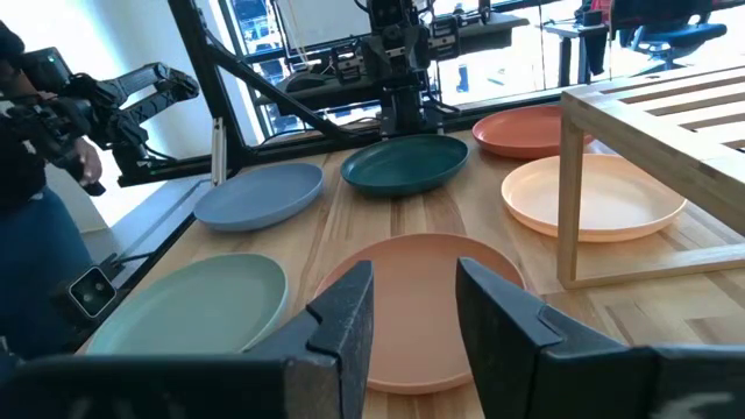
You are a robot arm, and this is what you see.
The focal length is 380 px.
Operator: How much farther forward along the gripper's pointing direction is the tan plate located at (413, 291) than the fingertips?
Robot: 0.211 metres from the fingertips.
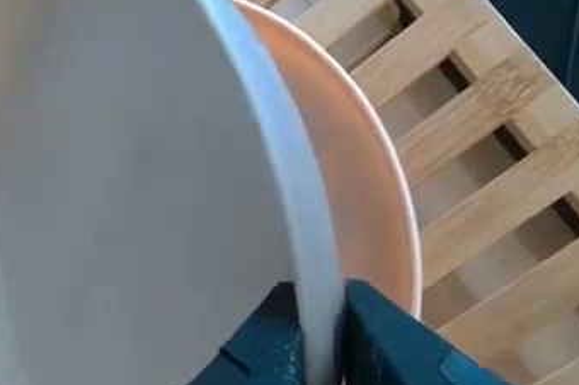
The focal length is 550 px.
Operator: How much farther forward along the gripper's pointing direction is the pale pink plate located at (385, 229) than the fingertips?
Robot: 0.047 metres from the fingertips.
